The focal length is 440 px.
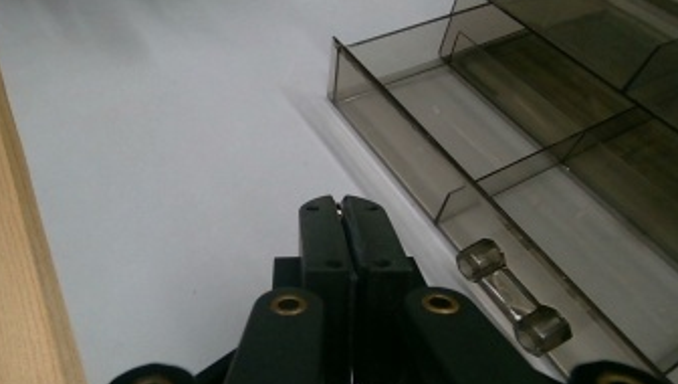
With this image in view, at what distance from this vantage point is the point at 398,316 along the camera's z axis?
0.072 meters

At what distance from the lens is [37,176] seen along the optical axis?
15.3cm

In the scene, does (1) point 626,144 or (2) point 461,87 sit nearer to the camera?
(1) point 626,144

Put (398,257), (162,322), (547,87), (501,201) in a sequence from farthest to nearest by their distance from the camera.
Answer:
(547,87) → (501,201) → (162,322) → (398,257)

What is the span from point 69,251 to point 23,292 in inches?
1.05

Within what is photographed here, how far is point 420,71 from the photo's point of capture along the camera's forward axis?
220mm

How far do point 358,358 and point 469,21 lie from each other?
0.174 m

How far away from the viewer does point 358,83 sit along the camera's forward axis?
0.171 meters

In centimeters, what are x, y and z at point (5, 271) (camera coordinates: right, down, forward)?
(-12.0, 2.9, 14.6)

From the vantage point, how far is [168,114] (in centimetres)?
18.3

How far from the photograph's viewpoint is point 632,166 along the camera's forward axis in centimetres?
18.4

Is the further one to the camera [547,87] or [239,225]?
[547,87]

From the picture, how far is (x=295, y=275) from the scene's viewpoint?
0.083m

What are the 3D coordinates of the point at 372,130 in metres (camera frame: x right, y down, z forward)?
(0.013, -0.024, 0.176)

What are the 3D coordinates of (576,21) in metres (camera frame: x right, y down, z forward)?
(0.085, -0.061, 0.166)

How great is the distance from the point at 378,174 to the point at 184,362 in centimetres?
9.8

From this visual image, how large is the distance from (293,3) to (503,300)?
199mm

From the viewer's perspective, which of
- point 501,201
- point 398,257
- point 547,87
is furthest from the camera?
point 547,87

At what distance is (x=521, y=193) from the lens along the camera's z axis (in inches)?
7.03

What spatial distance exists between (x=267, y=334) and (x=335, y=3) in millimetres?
235

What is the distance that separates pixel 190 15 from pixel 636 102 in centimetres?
20.5

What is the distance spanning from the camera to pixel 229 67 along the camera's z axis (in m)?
0.207

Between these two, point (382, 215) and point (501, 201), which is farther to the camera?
point (501, 201)
